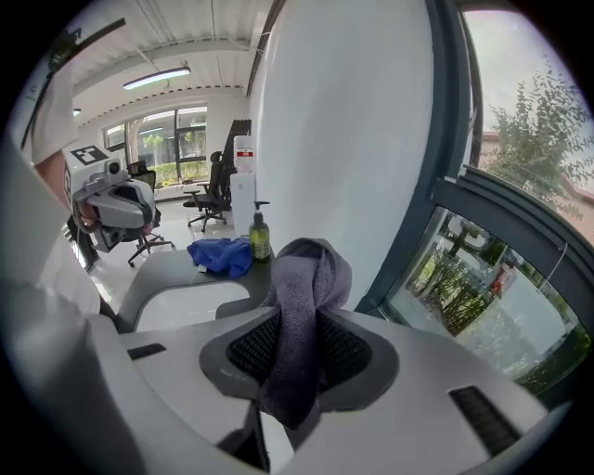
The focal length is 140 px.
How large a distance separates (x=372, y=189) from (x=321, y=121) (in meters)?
0.210

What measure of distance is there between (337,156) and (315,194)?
12.0cm

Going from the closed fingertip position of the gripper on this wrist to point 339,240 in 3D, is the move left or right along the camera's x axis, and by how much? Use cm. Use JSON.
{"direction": "right", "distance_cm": 9.1}

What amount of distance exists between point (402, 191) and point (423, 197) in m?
0.089

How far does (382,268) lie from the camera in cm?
42.2

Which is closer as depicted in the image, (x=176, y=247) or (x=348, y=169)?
(x=348, y=169)

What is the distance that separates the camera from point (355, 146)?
20.6 cm

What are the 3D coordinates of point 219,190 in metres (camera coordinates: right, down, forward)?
(-1.273, -0.777, 1.975)

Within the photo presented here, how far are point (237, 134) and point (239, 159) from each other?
101.6cm

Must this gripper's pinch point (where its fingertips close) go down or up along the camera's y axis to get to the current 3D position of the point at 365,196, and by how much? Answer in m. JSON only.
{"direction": "up", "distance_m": 0.138}

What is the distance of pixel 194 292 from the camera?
306 mm

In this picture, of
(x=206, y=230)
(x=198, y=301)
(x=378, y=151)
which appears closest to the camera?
(x=378, y=151)

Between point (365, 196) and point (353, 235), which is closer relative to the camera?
point (365, 196)

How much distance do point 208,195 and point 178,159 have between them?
8.653 ft

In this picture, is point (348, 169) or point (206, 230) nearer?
point (348, 169)

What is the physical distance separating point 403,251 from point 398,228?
0.387ft

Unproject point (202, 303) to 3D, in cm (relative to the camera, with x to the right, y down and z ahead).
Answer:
(-24.0, 15.9, 28.8)

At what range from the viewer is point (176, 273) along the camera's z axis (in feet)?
1.102

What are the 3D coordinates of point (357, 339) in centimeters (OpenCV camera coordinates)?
(3.0, 5.2, 6.1)

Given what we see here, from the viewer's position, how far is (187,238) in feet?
6.084

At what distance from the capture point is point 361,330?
0.214 ft

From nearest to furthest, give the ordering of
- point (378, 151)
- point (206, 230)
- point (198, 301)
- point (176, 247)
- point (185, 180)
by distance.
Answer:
1. point (378, 151)
2. point (198, 301)
3. point (176, 247)
4. point (206, 230)
5. point (185, 180)

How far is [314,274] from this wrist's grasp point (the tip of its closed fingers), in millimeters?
31

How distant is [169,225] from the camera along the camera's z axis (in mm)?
2094

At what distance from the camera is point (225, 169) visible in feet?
6.324

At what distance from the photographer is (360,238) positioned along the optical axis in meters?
0.316

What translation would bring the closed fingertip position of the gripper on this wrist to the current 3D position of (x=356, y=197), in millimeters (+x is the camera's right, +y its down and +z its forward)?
(114, -134, 142)
